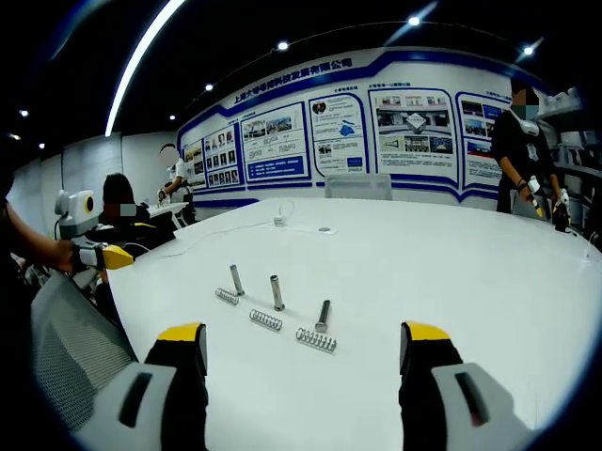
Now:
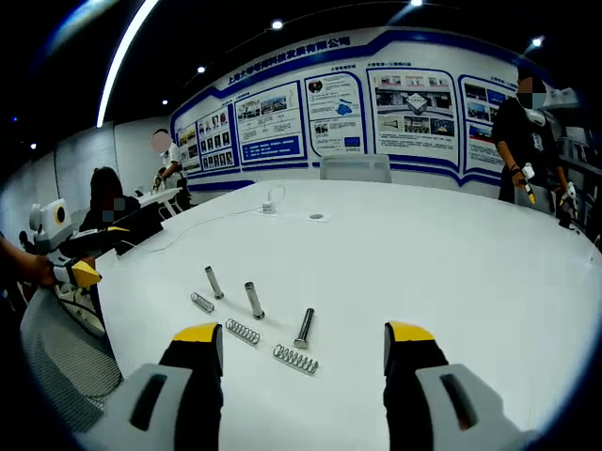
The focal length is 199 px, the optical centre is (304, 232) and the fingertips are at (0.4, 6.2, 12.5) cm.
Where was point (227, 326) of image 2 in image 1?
[251, 316]
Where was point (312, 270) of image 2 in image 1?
[325, 272]
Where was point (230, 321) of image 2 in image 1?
[254, 312]
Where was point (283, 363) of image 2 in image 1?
[305, 344]
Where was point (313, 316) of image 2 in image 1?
[329, 307]
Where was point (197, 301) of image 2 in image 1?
[221, 295]
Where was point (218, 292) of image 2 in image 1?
[240, 289]
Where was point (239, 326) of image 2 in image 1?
[262, 315]
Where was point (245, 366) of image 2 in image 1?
[269, 349]
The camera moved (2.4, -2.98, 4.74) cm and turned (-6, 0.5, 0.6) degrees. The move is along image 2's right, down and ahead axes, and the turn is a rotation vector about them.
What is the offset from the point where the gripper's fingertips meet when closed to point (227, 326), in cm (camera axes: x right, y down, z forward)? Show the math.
In image 1: (251, 316)
Lens distortion: too large to triangulate
Estimated depth: about 23.1 cm
Right of the camera: about -10.4 cm
Down from the camera: about 12.6 cm
Offset = (right, down, depth) - fingertips = (-10.4, 12.6, 23.1) - (0.4, 6.2, 12.5) = (-10.8, 6.4, 10.6) cm
Between the fingers? no
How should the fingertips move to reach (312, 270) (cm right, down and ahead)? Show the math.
In image 1: (325, 272)
Lens distortion: too large to triangulate
Estimated depth: about 34.9 cm
Right of the camera = (x - centre x) * depth / focal length = (312 - 304) * 34.9 / 199 = 1.4 cm
Down from the camera = (y - centre y) * depth / focal length = (270 - 232) * 34.9 / 199 = 6.7 cm
Offset = (right, down, depth) - fingertips = (1.4, 6.7, 34.9) - (0.4, 6.2, 12.5) = (1.0, 0.5, 22.4) cm
Between the fingers? no
